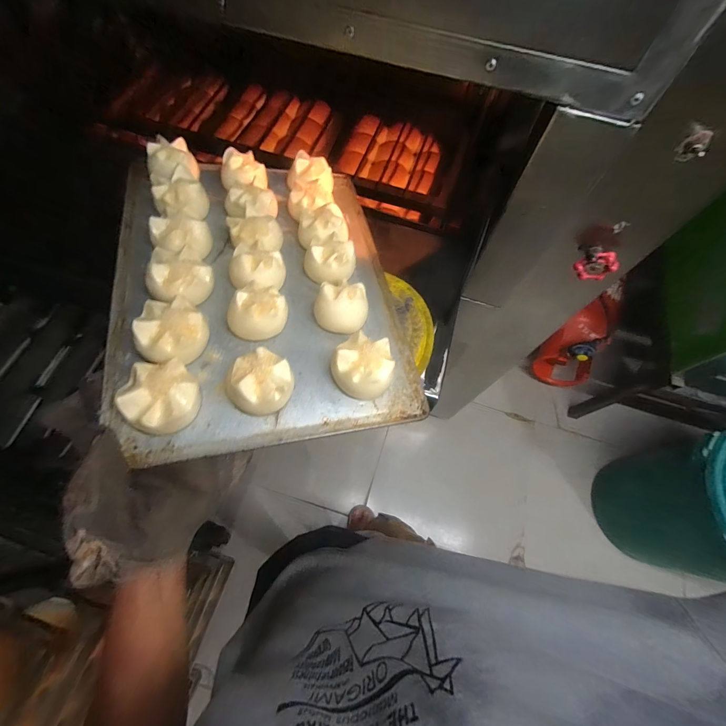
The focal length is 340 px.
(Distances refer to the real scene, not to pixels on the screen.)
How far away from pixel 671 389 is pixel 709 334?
0.180 m

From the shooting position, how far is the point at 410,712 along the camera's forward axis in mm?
186

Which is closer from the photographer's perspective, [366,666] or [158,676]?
[366,666]

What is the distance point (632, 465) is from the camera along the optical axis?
1.283m

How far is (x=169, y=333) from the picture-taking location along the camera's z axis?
328 mm

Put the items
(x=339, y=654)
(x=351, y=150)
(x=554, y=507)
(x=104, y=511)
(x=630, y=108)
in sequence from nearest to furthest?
(x=339, y=654) → (x=104, y=511) → (x=630, y=108) → (x=351, y=150) → (x=554, y=507)

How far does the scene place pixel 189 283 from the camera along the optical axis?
369 mm

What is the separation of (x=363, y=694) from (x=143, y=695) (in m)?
0.216

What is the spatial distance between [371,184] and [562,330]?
1.087 m

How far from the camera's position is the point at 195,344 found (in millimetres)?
347

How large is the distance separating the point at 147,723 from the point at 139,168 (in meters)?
0.617

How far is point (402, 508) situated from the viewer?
4.238 feet

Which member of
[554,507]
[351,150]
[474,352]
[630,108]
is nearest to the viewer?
[630,108]

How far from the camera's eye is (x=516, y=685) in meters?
0.178

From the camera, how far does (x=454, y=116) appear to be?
887 millimetres

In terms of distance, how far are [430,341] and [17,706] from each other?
628mm

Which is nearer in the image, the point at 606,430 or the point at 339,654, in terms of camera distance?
the point at 339,654

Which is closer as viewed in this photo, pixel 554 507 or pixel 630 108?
pixel 630 108

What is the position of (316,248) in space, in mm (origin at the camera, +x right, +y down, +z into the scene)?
(-58, -143, 421)

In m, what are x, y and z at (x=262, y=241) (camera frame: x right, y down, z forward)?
(-0.126, -0.152, 0.424)

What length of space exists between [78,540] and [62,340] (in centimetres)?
82.6

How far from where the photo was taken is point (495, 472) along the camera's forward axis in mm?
1451

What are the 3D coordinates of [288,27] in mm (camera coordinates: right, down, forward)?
(-86, -385, 389)
